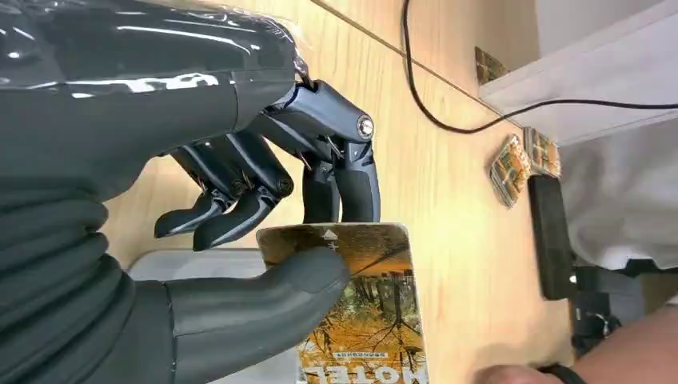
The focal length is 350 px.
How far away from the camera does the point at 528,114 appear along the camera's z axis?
16.82 inches

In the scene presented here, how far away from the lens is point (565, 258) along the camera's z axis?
445 millimetres
